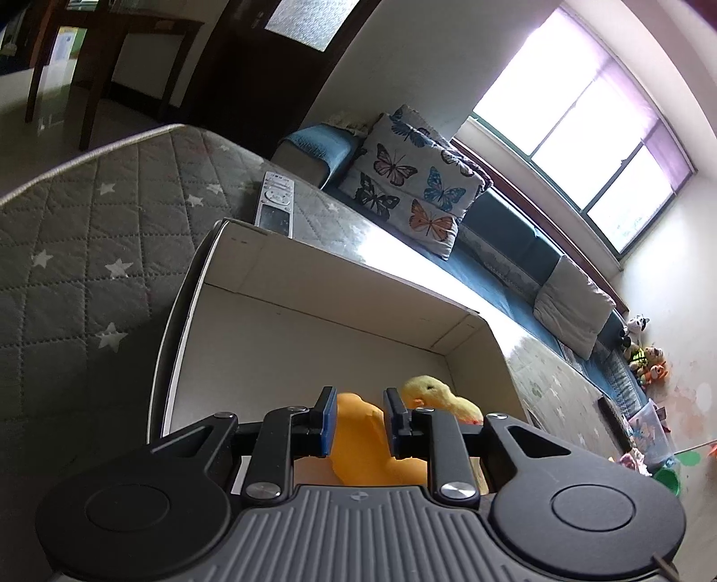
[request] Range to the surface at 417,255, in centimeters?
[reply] 53.8
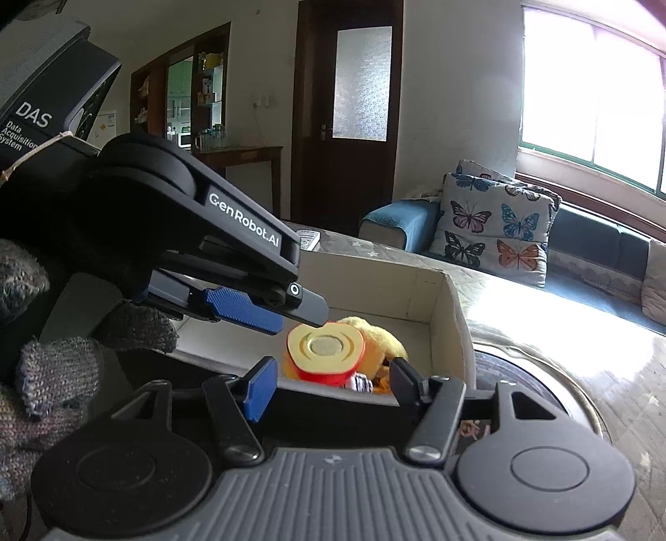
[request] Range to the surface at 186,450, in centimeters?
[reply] 5.3
